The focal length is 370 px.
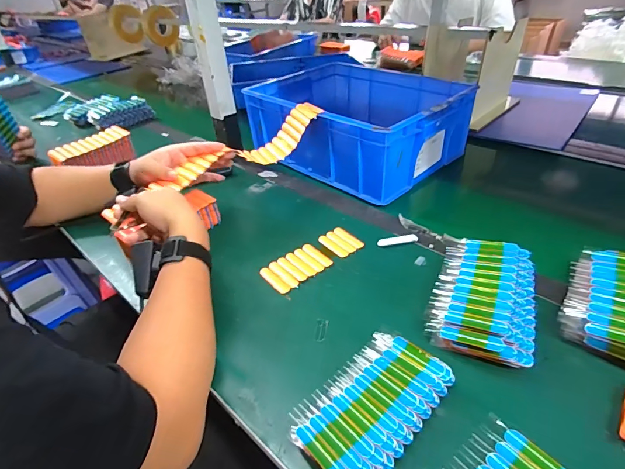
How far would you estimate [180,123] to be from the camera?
157.3 centimetres

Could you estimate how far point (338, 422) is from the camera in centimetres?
34.2

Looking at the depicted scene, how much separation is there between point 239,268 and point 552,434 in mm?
415

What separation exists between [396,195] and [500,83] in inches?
22.49

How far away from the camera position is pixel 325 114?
2.163 feet

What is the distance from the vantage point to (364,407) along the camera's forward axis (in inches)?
13.83

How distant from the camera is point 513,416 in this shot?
0.35 meters

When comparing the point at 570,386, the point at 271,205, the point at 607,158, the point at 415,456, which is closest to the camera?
the point at 415,456

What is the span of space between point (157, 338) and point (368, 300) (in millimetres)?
254

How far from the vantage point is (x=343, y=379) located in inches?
15.17

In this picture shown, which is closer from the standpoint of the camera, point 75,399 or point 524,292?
point 75,399

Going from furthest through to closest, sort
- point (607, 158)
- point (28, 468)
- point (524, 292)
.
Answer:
point (607, 158), point (524, 292), point (28, 468)

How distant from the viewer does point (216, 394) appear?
1.308 ft

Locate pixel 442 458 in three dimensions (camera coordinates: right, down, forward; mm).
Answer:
(116, 199, 330)

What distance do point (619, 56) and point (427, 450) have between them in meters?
1.75

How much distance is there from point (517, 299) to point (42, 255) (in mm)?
1496

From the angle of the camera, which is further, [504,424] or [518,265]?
[518,265]

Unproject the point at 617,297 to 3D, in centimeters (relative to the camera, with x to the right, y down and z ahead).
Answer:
(34.4, 7.1, 41.9)

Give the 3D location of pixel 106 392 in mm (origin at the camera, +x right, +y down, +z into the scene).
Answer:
(-172, 132, 310)

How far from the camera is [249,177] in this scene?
0.78m

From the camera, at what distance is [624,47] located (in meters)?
1.40

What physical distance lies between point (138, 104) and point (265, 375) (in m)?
0.99

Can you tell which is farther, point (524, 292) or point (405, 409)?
point (524, 292)
